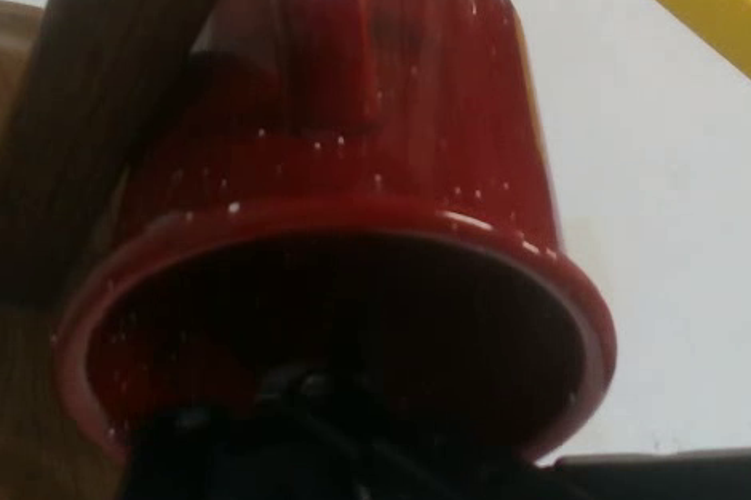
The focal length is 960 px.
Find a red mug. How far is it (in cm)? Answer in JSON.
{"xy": [336, 198], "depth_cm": 13.9}
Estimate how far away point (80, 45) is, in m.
0.157
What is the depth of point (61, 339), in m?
0.156
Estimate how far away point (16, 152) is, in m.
0.178
